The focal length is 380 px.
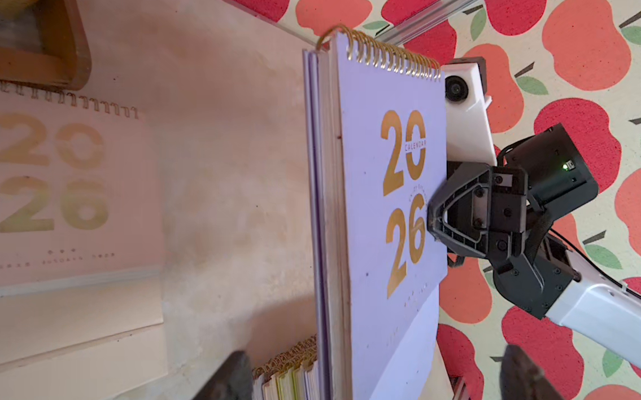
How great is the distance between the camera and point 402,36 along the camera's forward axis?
0.845 meters

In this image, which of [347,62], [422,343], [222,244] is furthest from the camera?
[222,244]

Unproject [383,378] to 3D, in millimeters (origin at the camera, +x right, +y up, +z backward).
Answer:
(32, -81, -195)

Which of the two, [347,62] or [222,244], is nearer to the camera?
[347,62]

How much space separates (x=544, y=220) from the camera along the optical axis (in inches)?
11.30

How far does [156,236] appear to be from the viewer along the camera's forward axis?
354 millimetres

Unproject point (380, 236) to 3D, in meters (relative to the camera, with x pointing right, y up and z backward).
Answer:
(0.027, -0.014, -0.169)

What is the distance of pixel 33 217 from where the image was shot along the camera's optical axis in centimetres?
28.6

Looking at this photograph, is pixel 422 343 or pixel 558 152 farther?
pixel 558 152

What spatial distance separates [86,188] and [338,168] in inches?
10.21

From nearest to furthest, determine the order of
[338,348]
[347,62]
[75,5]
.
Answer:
[347,62], [338,348], [75,5]

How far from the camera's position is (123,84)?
1.250 ft

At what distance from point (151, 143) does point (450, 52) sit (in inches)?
26.41

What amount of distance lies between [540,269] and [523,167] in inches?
3.09

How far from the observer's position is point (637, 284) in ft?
2.137

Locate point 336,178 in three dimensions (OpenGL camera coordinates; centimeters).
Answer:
(0.6, 0.8, -13.3)

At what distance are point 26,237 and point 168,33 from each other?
259mm

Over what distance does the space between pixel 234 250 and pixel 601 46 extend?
29.26 inches

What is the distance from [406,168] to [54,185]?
25.7cm

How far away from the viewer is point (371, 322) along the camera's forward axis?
167 millimetres

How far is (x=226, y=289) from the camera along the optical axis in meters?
0.409

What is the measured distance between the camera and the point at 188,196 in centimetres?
40.5
